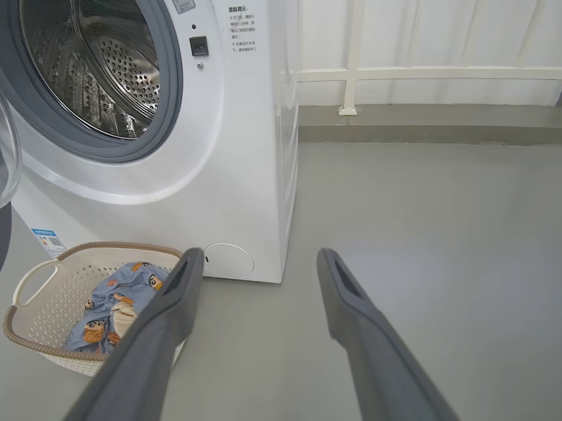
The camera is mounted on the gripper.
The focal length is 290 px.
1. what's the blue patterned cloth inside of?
It's in the white basket with the brown rim.
2. By how much does the camera's distance to the point at column 23, row 272 exceed its distance to the point at column 100, row 111? I need it in inches.
4.5 inches
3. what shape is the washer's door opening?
It's round.
4. Distance of the white railing located at column 462, row 74 from the lens? I need it in inches.
40.8 inches
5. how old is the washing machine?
Can't tell the washing machine's age from a photo.
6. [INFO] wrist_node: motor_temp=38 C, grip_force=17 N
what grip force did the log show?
The log shows a grip force of 17 N.
